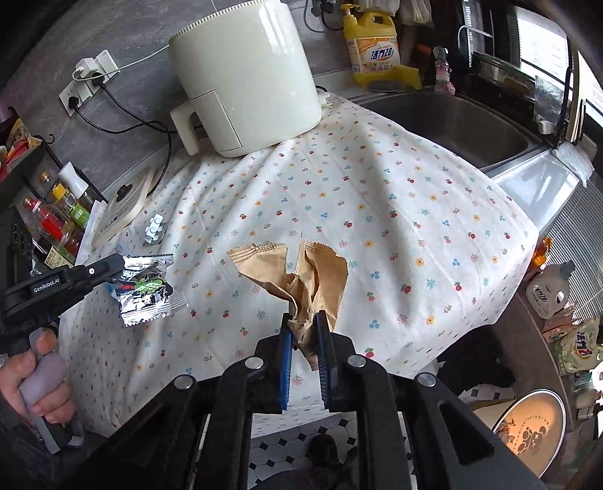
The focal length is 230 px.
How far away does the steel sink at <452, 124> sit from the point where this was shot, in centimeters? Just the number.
41.6
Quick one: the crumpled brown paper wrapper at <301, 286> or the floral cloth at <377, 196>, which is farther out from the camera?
floral cloth
